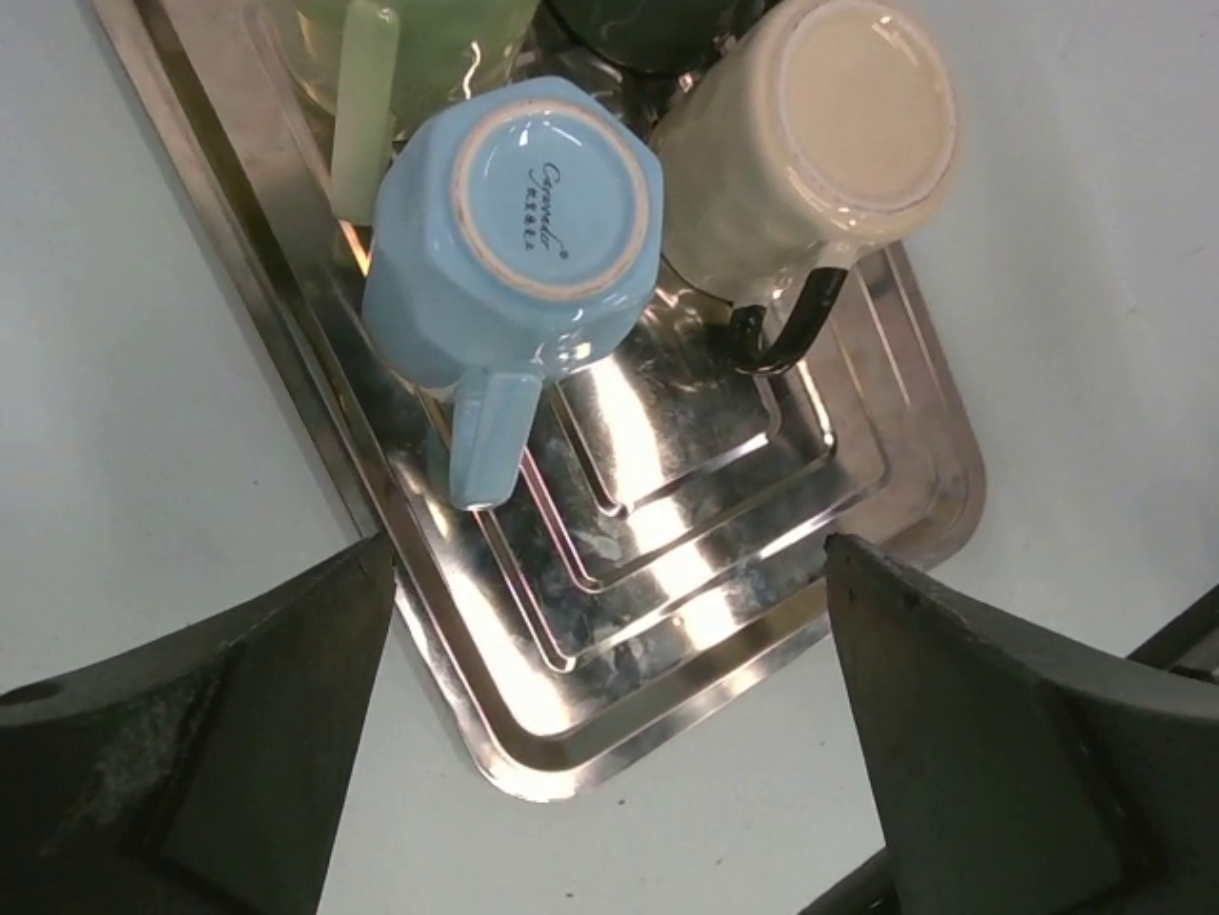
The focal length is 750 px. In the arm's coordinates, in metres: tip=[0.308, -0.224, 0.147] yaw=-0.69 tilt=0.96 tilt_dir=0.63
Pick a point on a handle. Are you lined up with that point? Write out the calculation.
Handle: at (492, 401)
Where the gripper would land if lowered vertically: (492, 525)
Gap right in the image ≈ -0.013 m
Gap up in the image ≈ 0.037 m
Image right, in the arm's axes = (cos(yaw), sin(yaw)) = (cos(-0.69), sin(-0.69)) = (0.771, -0.637)
Image up, in the arm's axes = (-sin(yaw), cos(yaw)) = (0.637, 0.771)
Move = gap right · image right + gap up · image up = -0.013 · (0.771, -0.637) + 0.037 · (0.637, 0.771) = (0.014, 0.037) m
New position = tip + move = (0.308, -0.224) + (0.014, 0.037) = (0.322, -0.187) m
Distance to move = √(0.014² + 0.037²) = 0.040 m
Lined up (within 0.02 m)? 0.040 ≥ 0.02, so no
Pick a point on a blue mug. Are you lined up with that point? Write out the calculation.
Blue mug: at (515, 271)
Where the gripper would land if lowered vertically: (492, 525)
Gap right in the image ≈ -0.013 m, ignoring height (the point only appears right of the landing spot because of the viewpoint)
Gap up in the image ≈ 0.063 m
Image right, in the arm's axes = (cos(yaw), sin(yaw)) = (cos(-0.69), sin(-0.69)) = (0.771, -0.637)
Image up, in the arm's axes = (-sin(yaw), cos(yaw)) = (0.637, 0.771)
Move = gap right · image right + gap up · image up = -0.013 · (0.771, -0.637) + 0.063 · (0.637, 0.771) = (0.030, 0.057) m
New position = tip + move = (0.308, -0.224) + (0.030, 0.057) = (0.338, -0.167) m
Distance to move = √(0.030² + 0.057²) = 0.064 m
Lined up (within 0.02 m)? 0.064 ≥ 0.02, so no
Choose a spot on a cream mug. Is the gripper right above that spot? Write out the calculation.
Cream mug: at (810, 151)
Where the gripper would land if lowered vertically: (492, 525)
Gap right in the image ≈ 0.083 m
Gap up in the image ≈ 0.115 m
Image right, in the arm's axes = (cos(yaw), sin(yaw)) = (cos(-0.69), sin(-0.69)) = (0.771, -0.637)
Image up, in the arm's axes = (-sin(yaw), cos(yaw)) = (0.637, 0.771)
Move = gap right · image right + gap up · image up = 0.083 · (0.771, -0.637) + 0.115 · (0.637, 0.771) = (0.137, 0.036) m
New position = tip + move = (0.308, -0.224) + (0.137, 0.036) = (0.445, -0.188) m
Distance to move = √(0.137² + 0.036²) = 0.142 m
Lined up (within 0.02 m)? 0.142 ≥ 0.02, so no
